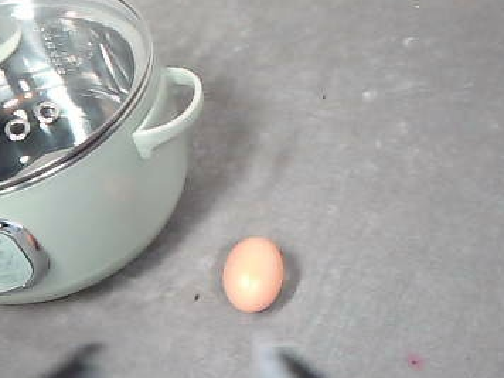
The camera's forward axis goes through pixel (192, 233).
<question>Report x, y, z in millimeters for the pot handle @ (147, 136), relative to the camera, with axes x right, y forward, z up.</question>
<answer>(-30, 421, 64)</answer>
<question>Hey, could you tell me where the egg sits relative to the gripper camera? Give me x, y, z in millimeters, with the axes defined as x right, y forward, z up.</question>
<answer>(43, 438, -23)</answer>
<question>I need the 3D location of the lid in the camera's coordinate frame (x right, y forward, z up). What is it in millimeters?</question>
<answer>(-149, 519, 122)</answer>
